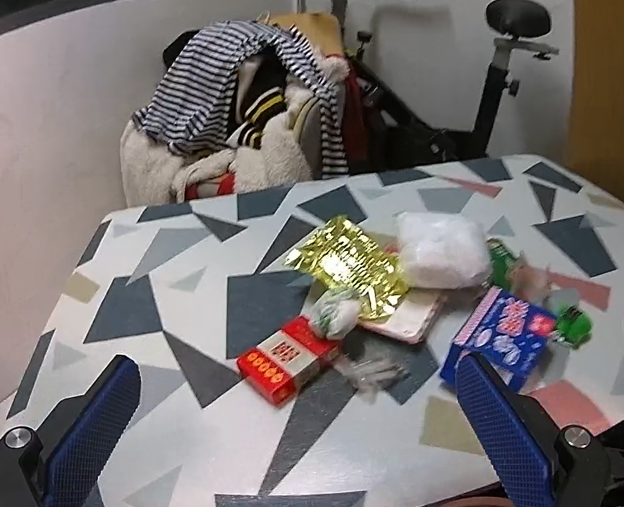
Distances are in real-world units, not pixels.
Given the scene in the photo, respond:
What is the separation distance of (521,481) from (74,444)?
10.3cm

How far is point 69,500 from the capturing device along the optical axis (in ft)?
0.201

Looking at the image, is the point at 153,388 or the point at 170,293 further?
the point at 170,293

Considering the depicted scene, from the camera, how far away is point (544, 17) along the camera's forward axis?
2.668ft

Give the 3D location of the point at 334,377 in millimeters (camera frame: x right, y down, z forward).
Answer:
(22, 118, 361)

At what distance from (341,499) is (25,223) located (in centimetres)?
109.7

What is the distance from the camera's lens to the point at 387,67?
1.440m

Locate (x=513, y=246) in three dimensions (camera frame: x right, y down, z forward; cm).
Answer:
(28.2, -0.8, 49.1)

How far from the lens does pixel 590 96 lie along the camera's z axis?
1.999ft

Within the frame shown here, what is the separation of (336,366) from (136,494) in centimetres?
22.6

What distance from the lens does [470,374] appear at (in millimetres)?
107

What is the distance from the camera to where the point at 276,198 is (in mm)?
694

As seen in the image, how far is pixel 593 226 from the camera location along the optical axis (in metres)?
0.501

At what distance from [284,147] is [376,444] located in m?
0.665

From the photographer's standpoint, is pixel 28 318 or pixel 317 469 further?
pixel 28 318

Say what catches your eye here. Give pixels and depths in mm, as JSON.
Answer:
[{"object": "gold foil wrapper", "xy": [348, 267], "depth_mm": 436}, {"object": "patterned table", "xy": [184, 393], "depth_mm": 355}, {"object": "blue box", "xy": [503, 336], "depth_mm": 316}, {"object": "exercise bike", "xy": [490, 106], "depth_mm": 1039}, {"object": "red box", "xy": [288, 358], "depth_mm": 354}, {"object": "white plastic bag", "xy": [440, 248], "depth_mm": 394}]

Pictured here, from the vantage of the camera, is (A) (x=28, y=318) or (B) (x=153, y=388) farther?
(A) (x=28, y=318)

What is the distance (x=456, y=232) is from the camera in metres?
0.407
